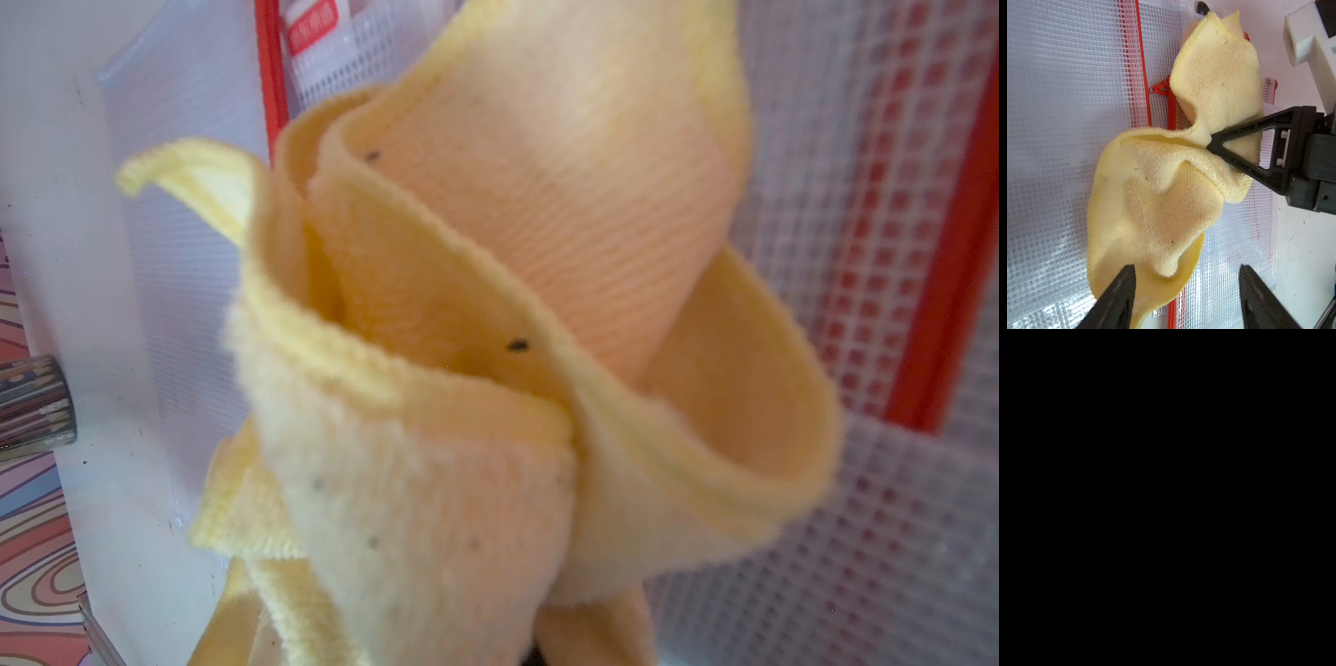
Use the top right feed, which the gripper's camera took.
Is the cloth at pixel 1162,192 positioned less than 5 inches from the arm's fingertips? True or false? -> true
